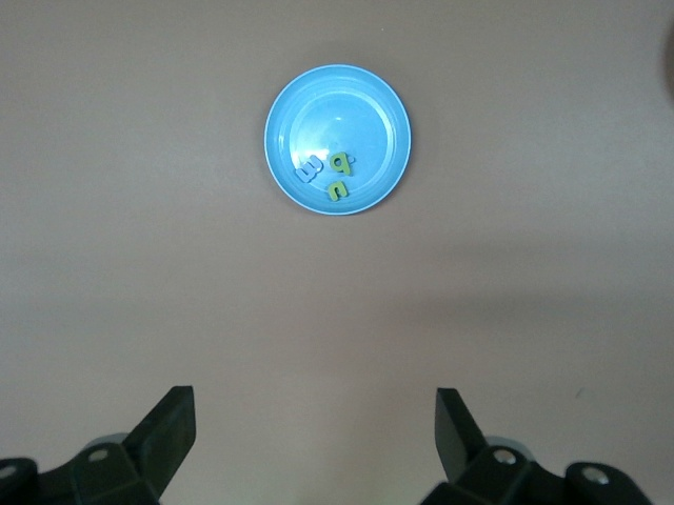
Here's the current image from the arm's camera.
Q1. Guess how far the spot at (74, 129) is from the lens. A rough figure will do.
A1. approx. 594 mm

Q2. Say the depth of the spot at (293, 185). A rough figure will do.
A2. approx. 576 mm

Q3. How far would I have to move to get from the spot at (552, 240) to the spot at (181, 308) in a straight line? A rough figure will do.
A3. approx. 559 mm

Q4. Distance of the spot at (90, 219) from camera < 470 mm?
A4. no

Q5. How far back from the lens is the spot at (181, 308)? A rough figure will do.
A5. approx. 627 mm

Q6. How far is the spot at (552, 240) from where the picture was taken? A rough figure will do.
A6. approx. 580 mm

